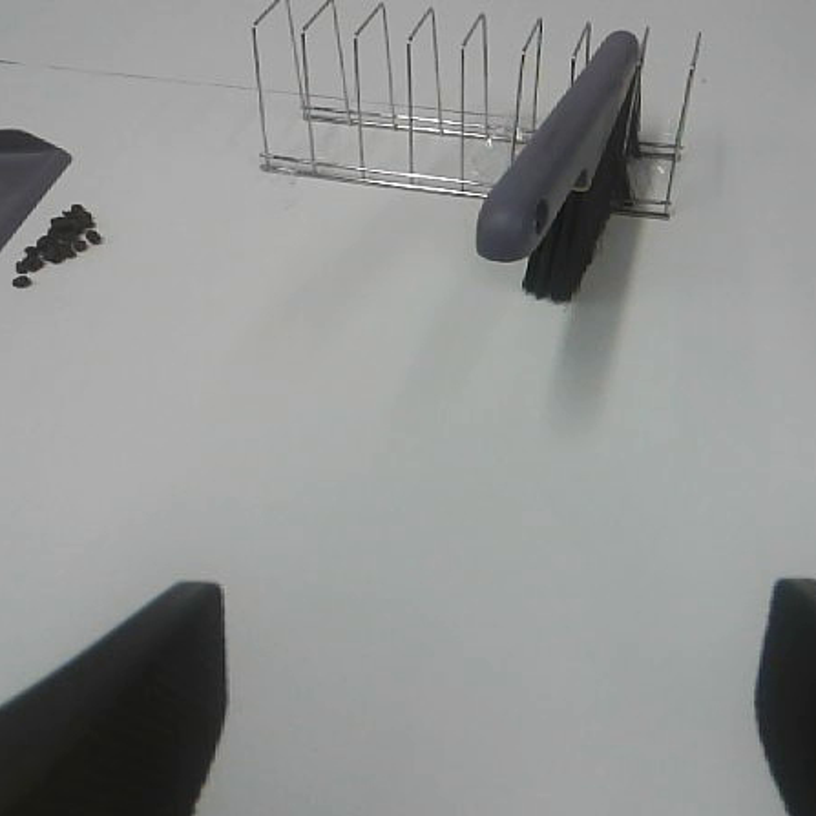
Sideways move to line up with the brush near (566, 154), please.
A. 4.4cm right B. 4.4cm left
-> A. 4.4cm right
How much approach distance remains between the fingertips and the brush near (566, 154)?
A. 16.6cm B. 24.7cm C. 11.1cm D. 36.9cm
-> D. 36.9cm
